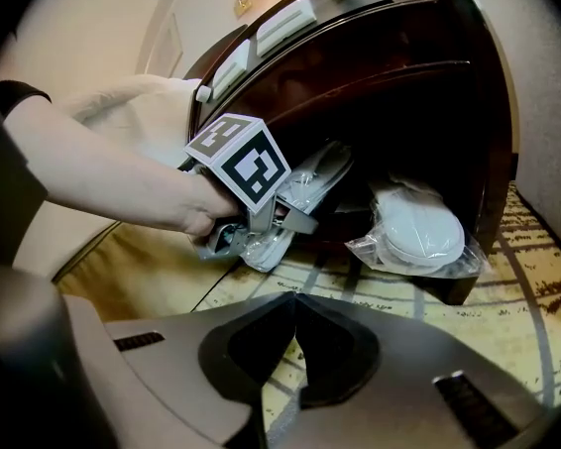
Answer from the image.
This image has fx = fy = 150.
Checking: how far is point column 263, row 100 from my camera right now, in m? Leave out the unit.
0.152

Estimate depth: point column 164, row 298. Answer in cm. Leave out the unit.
29.8

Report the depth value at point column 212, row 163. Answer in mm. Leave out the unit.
111

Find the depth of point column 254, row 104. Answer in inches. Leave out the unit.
6.4

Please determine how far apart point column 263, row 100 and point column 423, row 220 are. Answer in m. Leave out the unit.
0.230

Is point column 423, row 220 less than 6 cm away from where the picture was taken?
no

